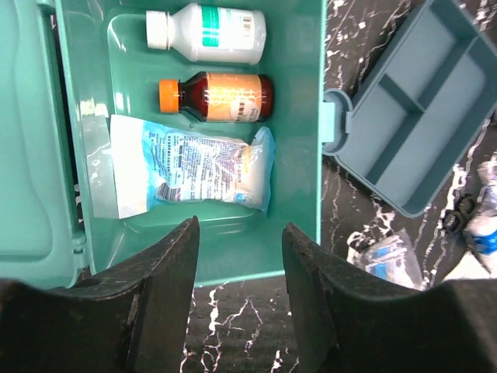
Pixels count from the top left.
Input: For the amber bottle at (217,95), what's the left/right correction for the gripper?
A: right: 2.1cm
B: left: 2.1cm
Output: B
Input: Which of these is nearer to the robot's fingertips: the white bottle at (206,33) or the blue-printed sachet at (194,167)?
A: the blue-printed sachet
B: the white bottle
Output: A
Input: i need the depth for the amber bottle at (217,95)
A: 41.1cm
B: 16.6cm
C: 26.1cm
D: 64.6cm
Output: C
